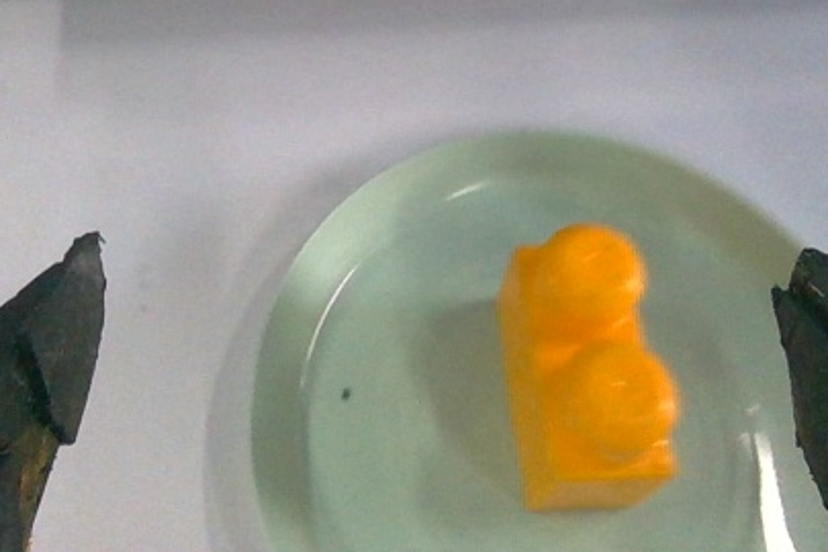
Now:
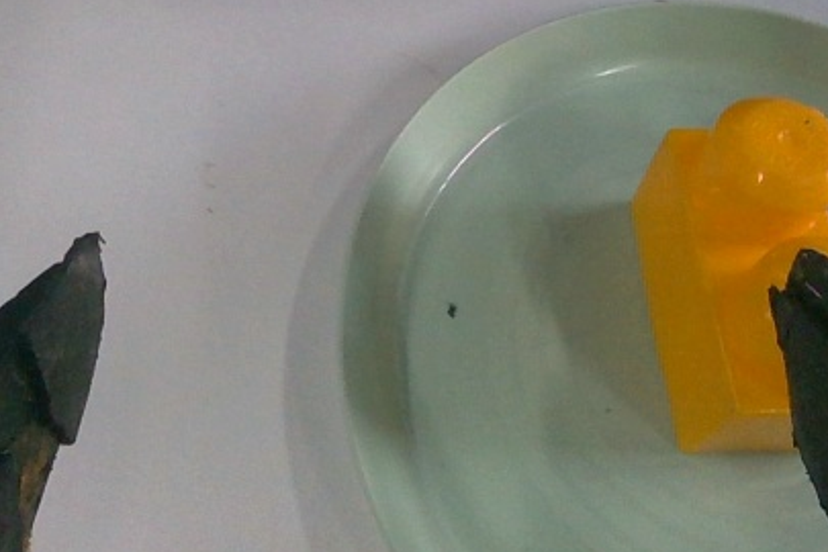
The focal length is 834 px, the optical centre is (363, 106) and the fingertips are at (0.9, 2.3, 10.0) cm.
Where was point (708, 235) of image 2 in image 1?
[541, 334]
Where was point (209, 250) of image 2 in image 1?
[142, 342]
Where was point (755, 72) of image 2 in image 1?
[598, 190]
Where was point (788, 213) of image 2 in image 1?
[597, 318]
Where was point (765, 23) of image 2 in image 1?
[608, 151]
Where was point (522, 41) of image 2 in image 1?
[411, 163]
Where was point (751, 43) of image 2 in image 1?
[596, 168]
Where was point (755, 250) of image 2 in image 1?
[572, 346]
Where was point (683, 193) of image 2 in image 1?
[526, 298]
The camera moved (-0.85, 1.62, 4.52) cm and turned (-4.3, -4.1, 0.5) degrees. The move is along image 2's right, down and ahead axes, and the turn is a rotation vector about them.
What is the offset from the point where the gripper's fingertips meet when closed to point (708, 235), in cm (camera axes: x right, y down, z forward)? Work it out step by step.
Same point in image 1: (541, 334)
Lens distortion: small
Corrected for the turn = (541, 334) rotated by (4.3, 4.1, -0.5) degrees = (603, 270)
Shift in x = 603 - 708 = -105 px
Pixels from centre = 603 - 363 = 240 px
Depth = (focal length · move right - pixels from centre · move ahead) / shift = (834 · (-0.85) - 240 · 4.52) / (-105) = (-708.9 - 1084.8) / (-105) = -1793.7 / (-105) = 17.1 cm
Right of the camera = (x - centre x) · depth / focal length = (708 - 363) · 17.1 / 834 = 7.1 cm
Down from the camera = (y - centre y) · depth / focal length = (235 - 106) · 17.1 / 834 = 2.6 cm
From the fingertips = (right, down, depth) - fingertips = (7.1, 2.6, 17.1) - (0.9, 2.3, 10.0) = (6.2, 0.3, 7.1) cm
Is that point where the fingertips would close? no
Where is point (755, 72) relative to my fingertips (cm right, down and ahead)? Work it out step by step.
Same point in image 1: (598, 190)
Lens distortion: small
Corrected for the turn = (598, 190) rotated by (4.3, 4.1, -0.5) degrees = (663, 126)
Shift in x = 663 - 755 = -92 px
Pixels from centre = 663 - 363 = 300 px
Depth = (focal length · move right - pixels from centre · move ahead) / shift = (834 · (-0.85) - 300 · 4.52) / (-92) = (-708.9 - 1356) / (-92) = -2064.9 / (-92) = 22.4 cm
Right of the camera = (x - centre x) · depth / focal length = (755 - 363) · 22.4 / 834 = 10.5 cm
Down from the camera = (y - centre y) · depth / focal length = (72 - 106) · 22.4 / 834 = -0.9 cm
From the fingertips = (right, down, depth) - fingertips = (10.5, -0.9, 22.4) - (0.9, 2.3, 10.0) = (9.6, -3.2, 12.4) cm
Is that point where the fingertips would close? no
